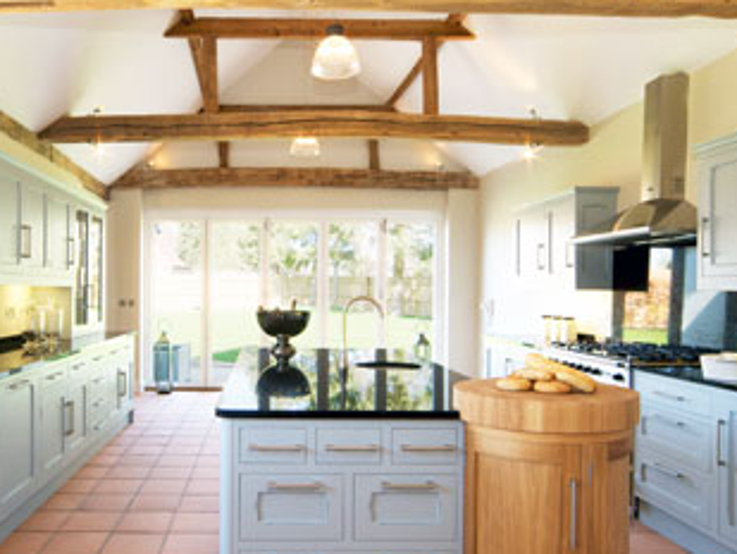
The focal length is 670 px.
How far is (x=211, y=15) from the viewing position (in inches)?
231

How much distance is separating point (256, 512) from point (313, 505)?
0.19 metres

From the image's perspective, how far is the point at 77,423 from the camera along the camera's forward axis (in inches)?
172

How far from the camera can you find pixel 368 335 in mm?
8821

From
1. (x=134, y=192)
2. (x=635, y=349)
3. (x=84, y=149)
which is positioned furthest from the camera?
(x=134, y=192)

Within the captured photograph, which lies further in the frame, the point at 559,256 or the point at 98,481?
the point at 559,256

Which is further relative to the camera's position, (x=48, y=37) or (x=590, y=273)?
(x=590, y=273)

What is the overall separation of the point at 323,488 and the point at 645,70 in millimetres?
4246

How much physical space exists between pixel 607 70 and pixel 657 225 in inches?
69.3

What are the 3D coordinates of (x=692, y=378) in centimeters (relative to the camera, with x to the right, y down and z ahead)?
(155, 51, 342)

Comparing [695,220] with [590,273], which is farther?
[590,273]

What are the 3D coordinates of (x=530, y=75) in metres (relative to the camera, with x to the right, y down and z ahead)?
(1.31, -1.65, 5.97)

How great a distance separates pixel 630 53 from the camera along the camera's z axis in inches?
200

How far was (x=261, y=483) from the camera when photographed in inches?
84.7

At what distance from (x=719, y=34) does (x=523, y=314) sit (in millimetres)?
3434

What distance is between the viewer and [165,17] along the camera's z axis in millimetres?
5201

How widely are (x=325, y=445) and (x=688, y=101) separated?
383cm

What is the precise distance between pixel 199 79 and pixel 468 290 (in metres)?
4.06

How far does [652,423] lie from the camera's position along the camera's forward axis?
12.3 feet

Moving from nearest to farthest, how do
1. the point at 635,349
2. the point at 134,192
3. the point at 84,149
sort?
the point at 635,349 → the point at 84,149 → the point at 134,192

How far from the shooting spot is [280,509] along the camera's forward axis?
2.16 metres

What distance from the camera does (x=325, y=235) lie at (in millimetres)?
8410

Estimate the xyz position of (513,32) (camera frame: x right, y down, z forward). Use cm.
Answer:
(107, -184, 547)
